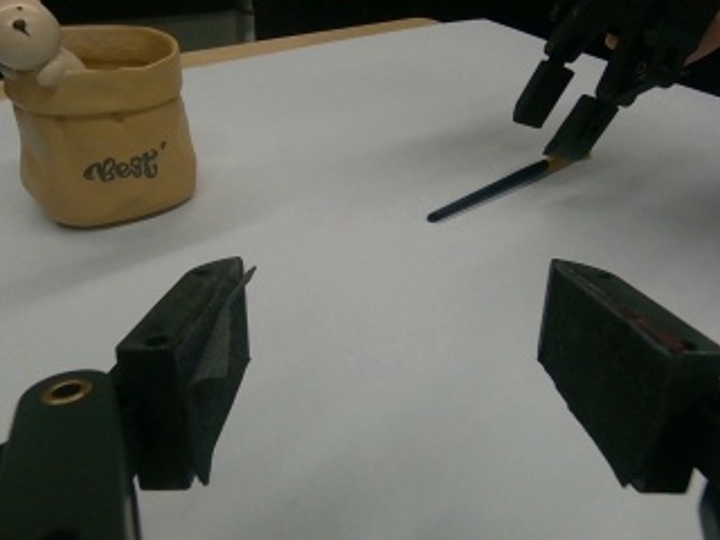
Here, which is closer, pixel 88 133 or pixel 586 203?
pixel 88 133

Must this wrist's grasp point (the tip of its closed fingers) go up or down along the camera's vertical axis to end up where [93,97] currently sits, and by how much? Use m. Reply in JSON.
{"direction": "up", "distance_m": 0.081}

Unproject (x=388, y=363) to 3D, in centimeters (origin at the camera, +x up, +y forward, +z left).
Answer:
(-3.8, 19.8, -1.1)

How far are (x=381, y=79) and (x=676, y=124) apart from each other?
25.8 centimetres

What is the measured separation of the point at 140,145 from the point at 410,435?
17.8 centimetres

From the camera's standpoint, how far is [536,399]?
0.19 metres

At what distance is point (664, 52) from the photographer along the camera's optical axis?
0.791 ft

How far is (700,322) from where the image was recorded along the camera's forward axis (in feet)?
0.78

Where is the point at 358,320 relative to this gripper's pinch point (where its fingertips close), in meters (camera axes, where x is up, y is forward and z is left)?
(-0.015, 0.101, 0.008)

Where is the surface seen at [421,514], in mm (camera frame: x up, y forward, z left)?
(-77, 154, -19)

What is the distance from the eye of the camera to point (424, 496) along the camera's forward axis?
158 millimetres

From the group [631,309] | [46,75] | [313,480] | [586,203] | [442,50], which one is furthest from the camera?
[442,50]

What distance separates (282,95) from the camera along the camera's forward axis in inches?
15.59

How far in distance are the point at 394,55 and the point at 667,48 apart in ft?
1.00

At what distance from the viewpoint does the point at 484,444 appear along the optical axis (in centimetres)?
17.5

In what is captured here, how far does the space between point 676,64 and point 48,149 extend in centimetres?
30.2

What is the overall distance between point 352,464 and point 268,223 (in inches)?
5.58

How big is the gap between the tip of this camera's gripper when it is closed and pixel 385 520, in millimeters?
80

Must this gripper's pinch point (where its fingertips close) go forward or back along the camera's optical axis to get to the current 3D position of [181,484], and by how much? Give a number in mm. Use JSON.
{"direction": "back", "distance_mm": 40}

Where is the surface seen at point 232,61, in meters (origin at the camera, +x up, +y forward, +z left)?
(0.191, 0.445, 0.117)

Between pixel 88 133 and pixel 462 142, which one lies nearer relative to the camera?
pixel 88 133

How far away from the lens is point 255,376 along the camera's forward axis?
0.19 m

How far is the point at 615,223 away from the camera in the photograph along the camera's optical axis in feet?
0.97

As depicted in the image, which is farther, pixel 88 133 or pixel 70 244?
pixel 70 244

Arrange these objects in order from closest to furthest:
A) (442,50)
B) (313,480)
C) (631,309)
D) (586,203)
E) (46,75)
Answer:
(631,309), (313,480), (46,75), (586,203), (442,50)

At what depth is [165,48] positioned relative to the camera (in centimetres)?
24.3

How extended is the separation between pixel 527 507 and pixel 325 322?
0.338ft
